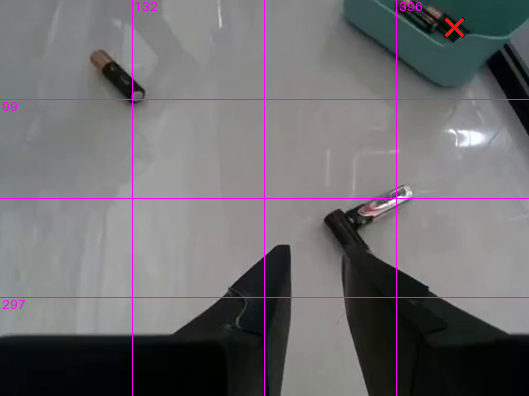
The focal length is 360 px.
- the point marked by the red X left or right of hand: right
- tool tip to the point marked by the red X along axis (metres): 0.282
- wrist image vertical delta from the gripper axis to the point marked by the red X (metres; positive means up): 0.092
